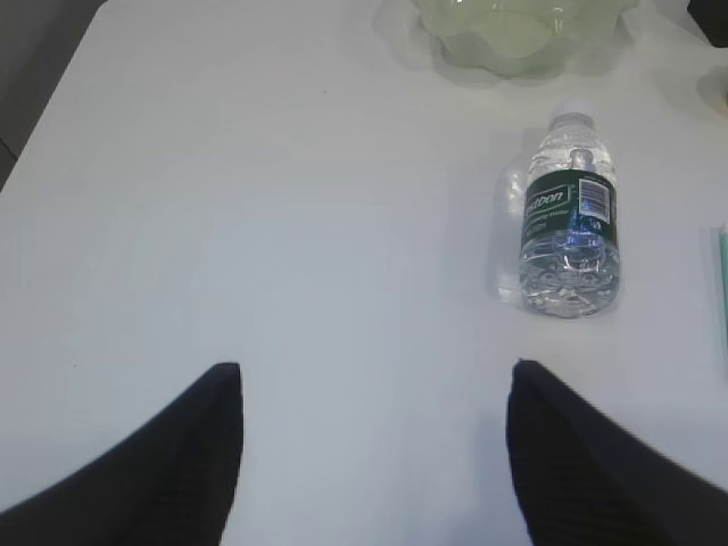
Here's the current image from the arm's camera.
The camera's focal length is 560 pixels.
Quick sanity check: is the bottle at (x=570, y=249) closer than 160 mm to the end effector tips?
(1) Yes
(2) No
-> 2
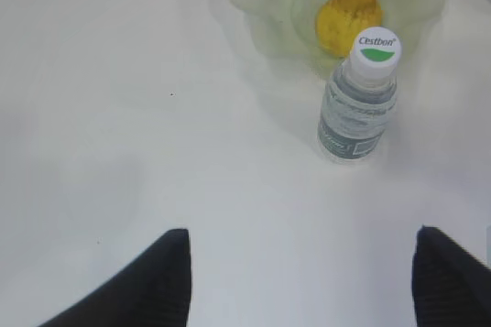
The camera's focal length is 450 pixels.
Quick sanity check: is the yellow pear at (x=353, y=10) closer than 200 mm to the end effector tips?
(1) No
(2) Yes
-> 1
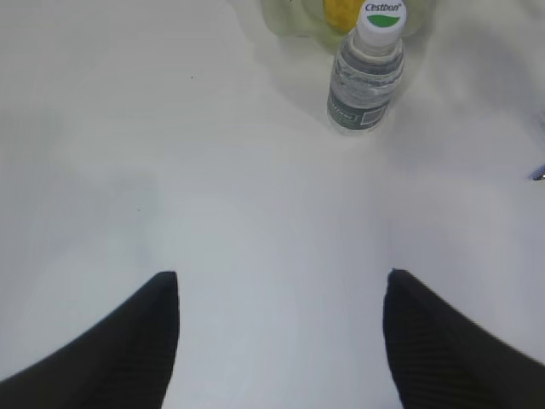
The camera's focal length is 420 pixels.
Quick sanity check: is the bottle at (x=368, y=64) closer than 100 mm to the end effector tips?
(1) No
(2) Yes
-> 1
